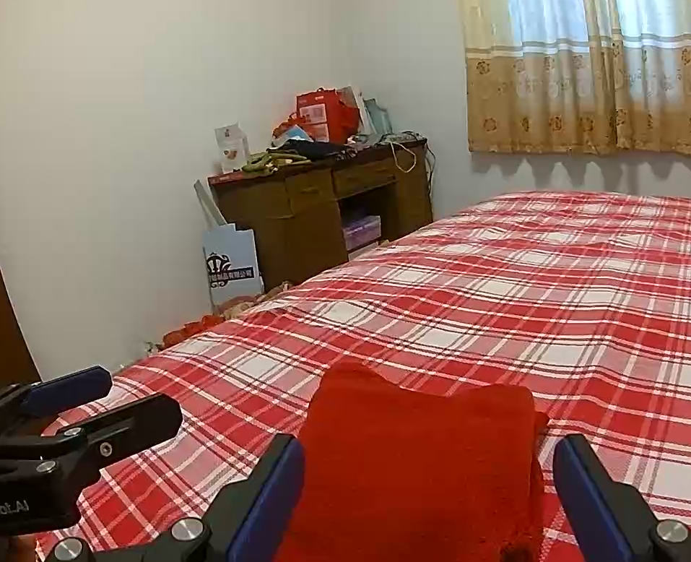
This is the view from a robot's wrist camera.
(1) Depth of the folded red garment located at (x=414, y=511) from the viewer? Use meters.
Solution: 0.25 metres
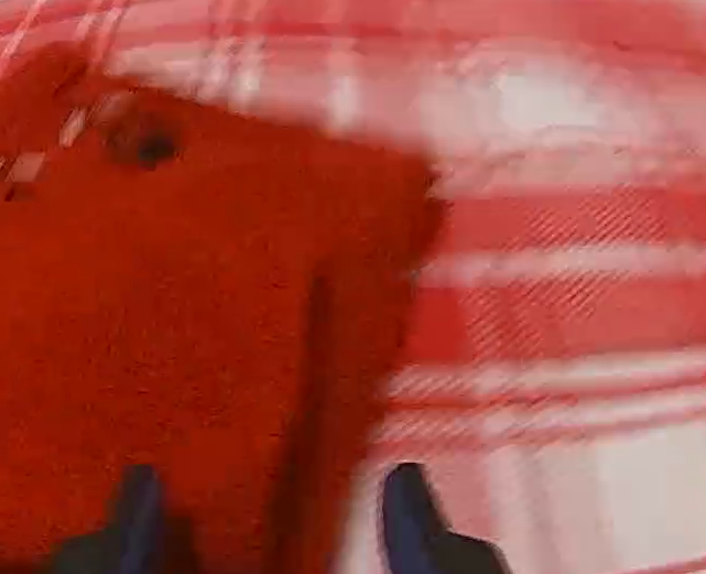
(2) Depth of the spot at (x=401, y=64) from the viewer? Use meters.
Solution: 0.29 metres
